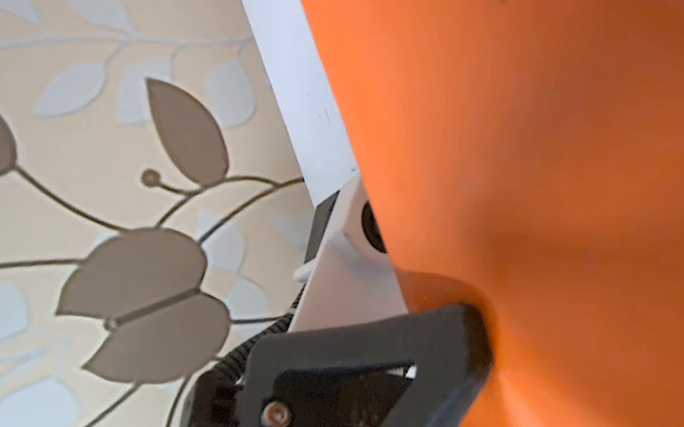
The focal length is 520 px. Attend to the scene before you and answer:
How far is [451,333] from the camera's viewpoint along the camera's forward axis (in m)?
0.09

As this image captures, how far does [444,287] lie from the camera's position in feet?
0.33

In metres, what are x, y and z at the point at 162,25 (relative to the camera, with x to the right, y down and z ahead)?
(-0.171, -0.174, 0.593)

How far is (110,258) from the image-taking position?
1.892 feet

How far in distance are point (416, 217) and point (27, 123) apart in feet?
1.81

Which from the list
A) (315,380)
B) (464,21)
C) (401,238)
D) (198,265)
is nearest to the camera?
(464,21)

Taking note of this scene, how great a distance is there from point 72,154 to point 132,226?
8.0 cm

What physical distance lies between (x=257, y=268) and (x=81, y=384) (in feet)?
0.64

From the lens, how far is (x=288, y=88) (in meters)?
0.49

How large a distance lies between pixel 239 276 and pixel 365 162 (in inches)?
20.20

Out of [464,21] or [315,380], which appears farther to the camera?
[315,380]

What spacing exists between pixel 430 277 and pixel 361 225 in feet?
0.27

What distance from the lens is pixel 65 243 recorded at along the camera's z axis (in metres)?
0.57

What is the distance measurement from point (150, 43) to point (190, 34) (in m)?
0.04

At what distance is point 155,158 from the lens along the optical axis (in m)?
0.59

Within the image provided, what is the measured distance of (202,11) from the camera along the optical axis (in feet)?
1.98

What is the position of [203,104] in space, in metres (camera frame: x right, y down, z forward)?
(-0.136, -0.105, 0.602)

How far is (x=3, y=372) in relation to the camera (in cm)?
55.2

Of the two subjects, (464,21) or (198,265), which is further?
(198,265)

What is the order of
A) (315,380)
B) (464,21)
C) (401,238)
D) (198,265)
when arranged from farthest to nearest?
(198,265) > (315,380) > (401,238) > (464,21)

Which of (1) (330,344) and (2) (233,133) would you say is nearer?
(1) (330,344)

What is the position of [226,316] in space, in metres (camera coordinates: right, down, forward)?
(-0.120, 0.110, 0.605)

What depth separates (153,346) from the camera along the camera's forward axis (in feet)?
1.92
